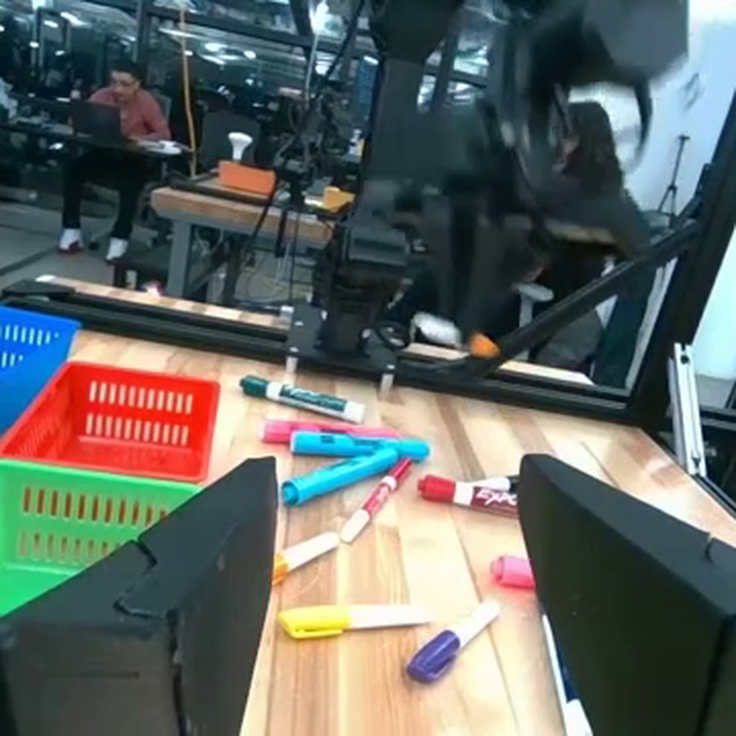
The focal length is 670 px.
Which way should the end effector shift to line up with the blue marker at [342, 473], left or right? Left.
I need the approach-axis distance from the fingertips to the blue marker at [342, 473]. Still 34.5 cm.
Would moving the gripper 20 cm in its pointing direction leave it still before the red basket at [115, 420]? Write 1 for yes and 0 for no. 1
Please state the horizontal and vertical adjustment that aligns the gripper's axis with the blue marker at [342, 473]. You'd move 1.2 cm to the left and 18.3 cm down.
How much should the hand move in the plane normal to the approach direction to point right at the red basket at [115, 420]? The sideways and vertical offset from the gripper's axis to the red basket at [115, 420] is 18.4 cm to the left and 14.8 cm down.
